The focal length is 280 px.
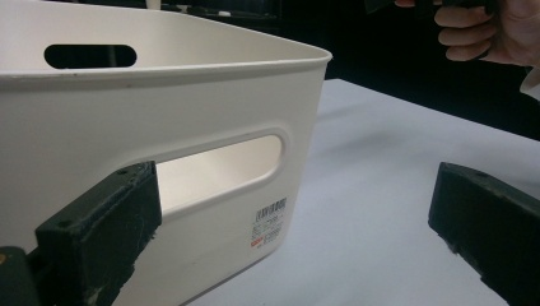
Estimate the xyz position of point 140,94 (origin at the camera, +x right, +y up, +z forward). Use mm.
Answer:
(-48, 21, 101)

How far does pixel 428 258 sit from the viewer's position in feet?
0.77

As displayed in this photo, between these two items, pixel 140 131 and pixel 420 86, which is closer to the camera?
pixel 140 131

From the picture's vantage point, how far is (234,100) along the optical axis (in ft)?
0.42

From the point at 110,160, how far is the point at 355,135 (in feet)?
1.28

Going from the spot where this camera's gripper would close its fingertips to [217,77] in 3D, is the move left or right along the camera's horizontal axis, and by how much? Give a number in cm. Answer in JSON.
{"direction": "left", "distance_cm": 3.2}

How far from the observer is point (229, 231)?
6.68 inches

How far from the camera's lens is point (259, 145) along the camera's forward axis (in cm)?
24.5

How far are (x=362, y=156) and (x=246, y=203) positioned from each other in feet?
0.84

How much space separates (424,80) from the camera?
67.5cm

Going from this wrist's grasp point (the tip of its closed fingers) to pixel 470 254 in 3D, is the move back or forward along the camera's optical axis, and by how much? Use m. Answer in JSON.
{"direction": "back", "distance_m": 0.044}

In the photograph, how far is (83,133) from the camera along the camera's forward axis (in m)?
0.10

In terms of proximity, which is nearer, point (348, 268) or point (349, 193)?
point (348, 268)

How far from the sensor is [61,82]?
0.281 feet

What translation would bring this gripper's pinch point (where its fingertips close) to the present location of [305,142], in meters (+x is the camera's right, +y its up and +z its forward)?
(0.013, 0.015, 0.069)

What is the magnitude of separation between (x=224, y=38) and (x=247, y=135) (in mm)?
143

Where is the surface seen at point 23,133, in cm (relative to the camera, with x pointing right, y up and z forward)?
(-7.7, 0.6, 8.6)

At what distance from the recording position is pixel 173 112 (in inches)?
4.44

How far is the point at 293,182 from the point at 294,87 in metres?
0.07

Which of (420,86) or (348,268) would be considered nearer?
(348,268)

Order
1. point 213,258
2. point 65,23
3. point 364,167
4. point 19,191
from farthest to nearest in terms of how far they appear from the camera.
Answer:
point 364,167 → point 65,23 → point 213,258 → point 19,191

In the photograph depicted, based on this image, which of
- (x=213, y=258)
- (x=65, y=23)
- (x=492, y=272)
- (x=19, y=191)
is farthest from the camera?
(x=65, y=23)

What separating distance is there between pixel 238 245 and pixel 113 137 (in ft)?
0.37

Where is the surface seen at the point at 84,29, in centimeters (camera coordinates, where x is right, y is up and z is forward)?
(-19.4, 12.9, 28.6)

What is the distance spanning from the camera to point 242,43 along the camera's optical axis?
0.23m

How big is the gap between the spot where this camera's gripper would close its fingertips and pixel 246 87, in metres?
0.05

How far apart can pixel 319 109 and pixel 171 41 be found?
0.965ft
